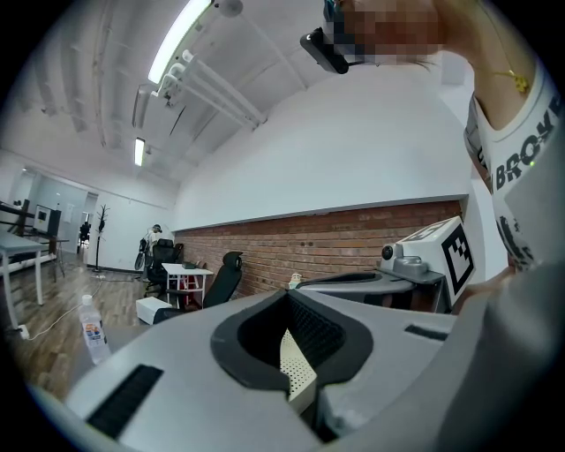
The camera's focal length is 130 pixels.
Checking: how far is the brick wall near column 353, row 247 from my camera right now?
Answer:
~84.3 centimeters
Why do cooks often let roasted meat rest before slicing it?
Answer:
Resting helps the meat hold on to its juices when it is cut.
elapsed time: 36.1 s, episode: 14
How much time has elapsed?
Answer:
36.1 seconds
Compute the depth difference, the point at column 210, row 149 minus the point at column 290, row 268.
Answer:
~140.7 centimeters
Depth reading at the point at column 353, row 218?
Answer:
~88.0 centimeters
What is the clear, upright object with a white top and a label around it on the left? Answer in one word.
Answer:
Bottle
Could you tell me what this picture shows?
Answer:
It is a fisheye view of a bright indoor workspace with desks, office chairs and a partly brick wall, with a person at the right and a gripper in the foreground.
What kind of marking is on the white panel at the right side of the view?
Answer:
It has a black square marker with a blocky white pattern inside.
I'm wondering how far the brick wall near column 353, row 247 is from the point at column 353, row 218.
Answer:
~20.5 centimeters
